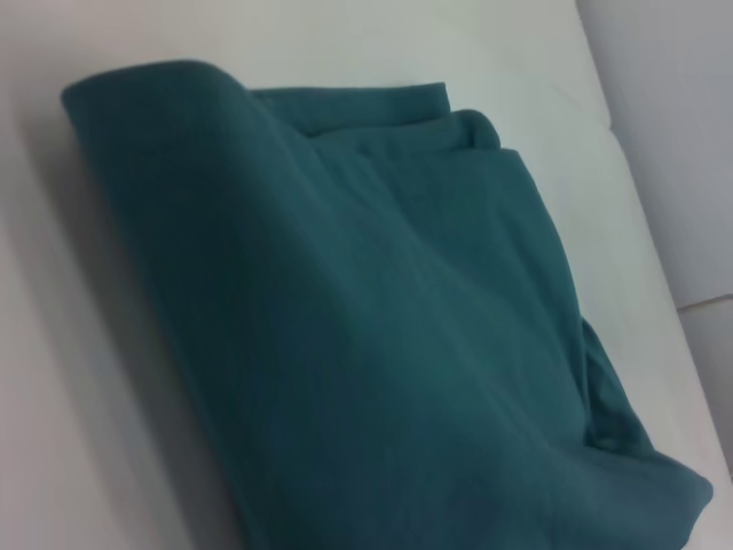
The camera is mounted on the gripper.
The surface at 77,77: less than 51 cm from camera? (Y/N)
Y.

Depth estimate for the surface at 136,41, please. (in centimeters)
24.2

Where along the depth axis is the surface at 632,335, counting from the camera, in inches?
22.7

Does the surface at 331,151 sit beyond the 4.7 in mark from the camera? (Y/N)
Y.

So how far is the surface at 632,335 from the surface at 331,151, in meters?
0.394

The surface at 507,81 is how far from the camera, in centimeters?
53.7

